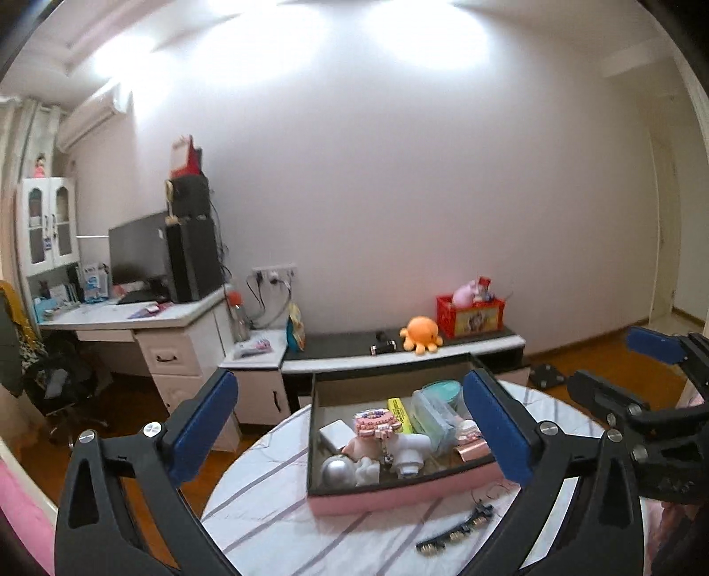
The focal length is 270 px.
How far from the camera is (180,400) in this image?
992 millimetres

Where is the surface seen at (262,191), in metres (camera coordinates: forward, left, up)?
(1.292, 0.437, 0.514)

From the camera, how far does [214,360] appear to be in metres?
1.090

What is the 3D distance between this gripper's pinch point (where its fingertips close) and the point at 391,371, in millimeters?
335

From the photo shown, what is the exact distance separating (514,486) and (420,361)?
0.877ft

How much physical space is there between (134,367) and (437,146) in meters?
2.575

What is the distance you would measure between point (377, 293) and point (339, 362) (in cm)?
45.1

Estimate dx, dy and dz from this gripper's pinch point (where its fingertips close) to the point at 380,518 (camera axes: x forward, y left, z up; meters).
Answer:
(0.089, -0.036, -0.212)

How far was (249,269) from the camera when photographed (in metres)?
1.391

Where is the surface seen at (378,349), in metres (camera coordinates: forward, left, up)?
(1.195, -0.139, -0.256)

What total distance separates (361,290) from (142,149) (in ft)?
5.394

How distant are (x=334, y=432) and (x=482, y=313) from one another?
115.1 centimetres

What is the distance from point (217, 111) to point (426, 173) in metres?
1.212

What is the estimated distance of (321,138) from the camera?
48.49 inches

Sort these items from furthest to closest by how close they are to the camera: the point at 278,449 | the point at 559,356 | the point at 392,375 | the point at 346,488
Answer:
the point at 559,356, the point at 392,375, the point at 278,449, the point at 346,488

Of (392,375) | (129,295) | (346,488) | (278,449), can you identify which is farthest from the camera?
(129,295)

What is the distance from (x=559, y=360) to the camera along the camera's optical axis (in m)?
1.503

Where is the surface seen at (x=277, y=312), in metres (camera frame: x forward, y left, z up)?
(1.436, 0.374, -0.111)

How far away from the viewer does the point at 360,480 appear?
0.238m

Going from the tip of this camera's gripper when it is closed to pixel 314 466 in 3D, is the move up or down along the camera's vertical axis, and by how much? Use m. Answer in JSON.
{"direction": "down", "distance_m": 0.165}

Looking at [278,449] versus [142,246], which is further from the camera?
[142,246]

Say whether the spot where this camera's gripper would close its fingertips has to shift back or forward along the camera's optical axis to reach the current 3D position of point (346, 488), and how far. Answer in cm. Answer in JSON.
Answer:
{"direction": "forward", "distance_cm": 8.8}

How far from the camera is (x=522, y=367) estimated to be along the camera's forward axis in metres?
1.126

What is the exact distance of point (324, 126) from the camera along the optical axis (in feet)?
3.986

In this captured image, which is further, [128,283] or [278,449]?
[128,283]

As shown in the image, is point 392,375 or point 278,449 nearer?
point 278,449

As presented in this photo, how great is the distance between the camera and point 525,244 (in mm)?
1385
